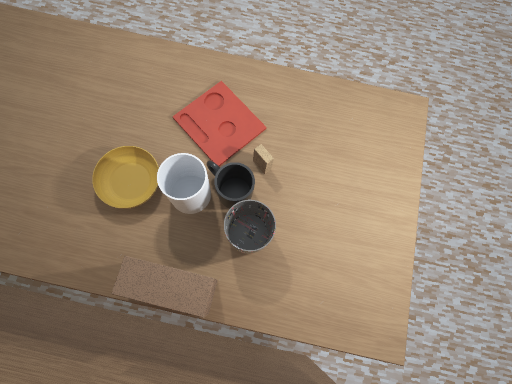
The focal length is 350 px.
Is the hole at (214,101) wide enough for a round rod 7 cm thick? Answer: no
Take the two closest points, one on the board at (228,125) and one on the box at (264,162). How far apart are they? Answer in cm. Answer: 4
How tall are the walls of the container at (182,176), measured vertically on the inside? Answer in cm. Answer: 11
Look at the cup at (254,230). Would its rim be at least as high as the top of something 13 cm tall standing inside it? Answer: no
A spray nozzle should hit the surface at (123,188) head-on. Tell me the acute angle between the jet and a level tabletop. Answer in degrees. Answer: 90
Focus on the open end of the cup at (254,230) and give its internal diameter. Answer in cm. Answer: 9
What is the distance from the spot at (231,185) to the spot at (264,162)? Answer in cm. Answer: 9
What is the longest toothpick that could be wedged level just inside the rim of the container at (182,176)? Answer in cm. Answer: 8
